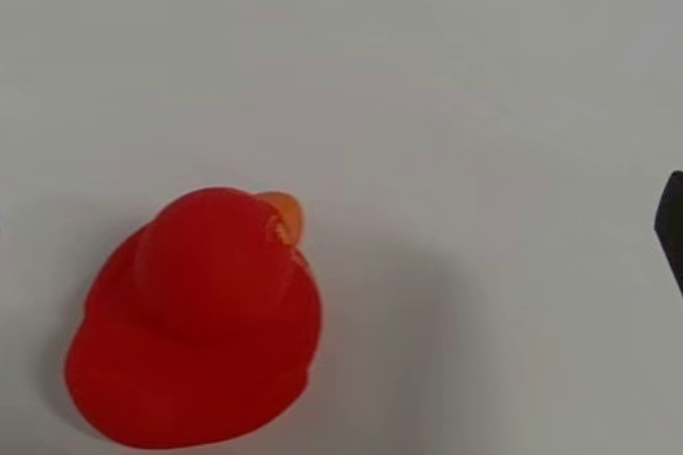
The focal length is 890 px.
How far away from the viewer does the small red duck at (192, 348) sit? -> Approximately 6.3 inches
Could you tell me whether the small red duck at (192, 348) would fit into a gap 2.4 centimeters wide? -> No
